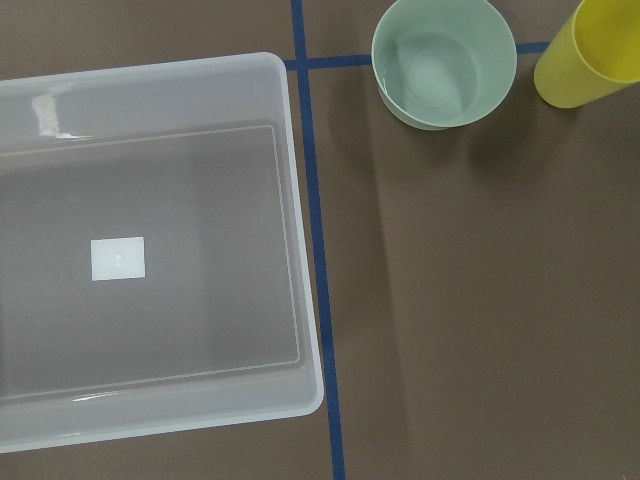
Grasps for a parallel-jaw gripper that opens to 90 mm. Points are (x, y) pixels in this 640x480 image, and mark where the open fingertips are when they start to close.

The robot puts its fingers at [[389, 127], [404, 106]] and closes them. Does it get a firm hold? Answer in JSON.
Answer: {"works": true}

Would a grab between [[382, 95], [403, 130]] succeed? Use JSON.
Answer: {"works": false, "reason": "too_narrow"}

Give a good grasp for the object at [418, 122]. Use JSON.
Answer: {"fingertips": [[386, 129], [405, 104]]}

